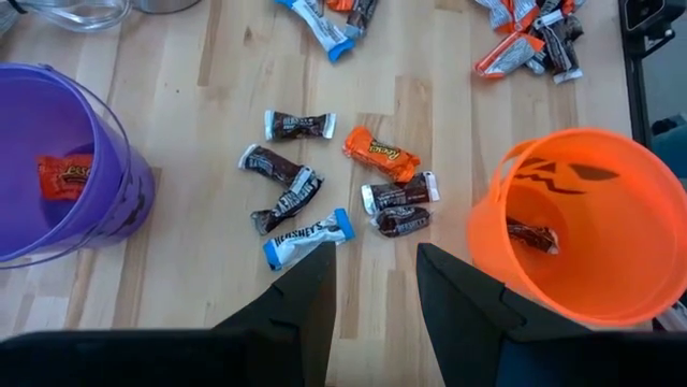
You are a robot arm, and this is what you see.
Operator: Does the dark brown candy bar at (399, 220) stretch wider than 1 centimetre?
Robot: yes
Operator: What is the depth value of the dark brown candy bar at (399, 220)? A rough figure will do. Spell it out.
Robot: thirty-five centimetres
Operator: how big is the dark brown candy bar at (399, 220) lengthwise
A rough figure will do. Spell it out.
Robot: six centimetres
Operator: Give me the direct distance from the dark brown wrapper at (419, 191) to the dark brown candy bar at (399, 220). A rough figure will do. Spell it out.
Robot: four centimetres
